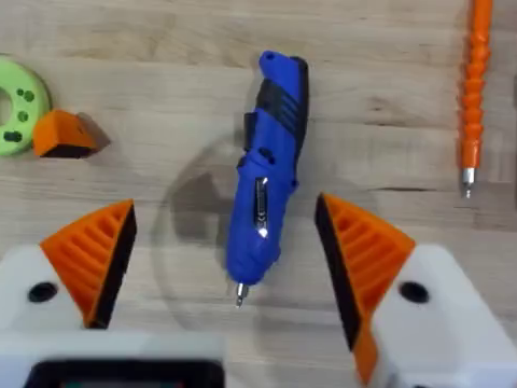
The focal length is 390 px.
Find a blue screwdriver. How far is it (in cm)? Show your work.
Pixel: (278, 119)
Opposite edges: (251, 284), (285, 56)
Span in the image = √((285 − 251)² + (284 − 56)²) = 231 px
Real span ≈ 20.1 cm
Distance from the camera = focal length × real span ÷ span in the image = 390 × 20.1 ÷ 231 = 33.9 cm
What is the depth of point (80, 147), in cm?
33.0
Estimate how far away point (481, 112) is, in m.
0.360
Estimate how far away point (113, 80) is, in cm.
37.5
